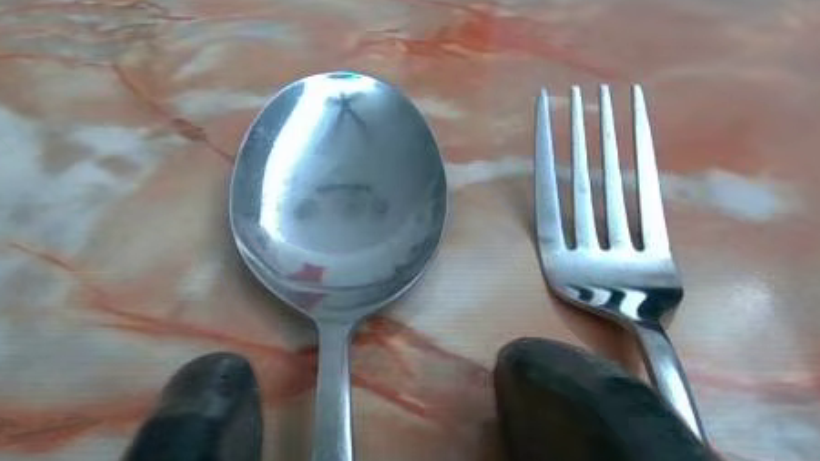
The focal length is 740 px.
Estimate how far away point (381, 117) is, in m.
0.144
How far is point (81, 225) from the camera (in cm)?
15.2
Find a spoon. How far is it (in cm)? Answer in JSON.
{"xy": [338, 181], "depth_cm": 13.8}
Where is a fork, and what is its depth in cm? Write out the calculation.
Location: (622, 281)
Endpoints: (547, 280), (671, 255)
Span in the image = √((671 − 547)² + (280 − 255)²) = 126 px
Real span ≈ 2.3 cm
Distance = focal length × real span ÷ span in the image = 740 × 2.3 ÷ 126 = 13.5 cm
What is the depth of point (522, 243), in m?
0.138
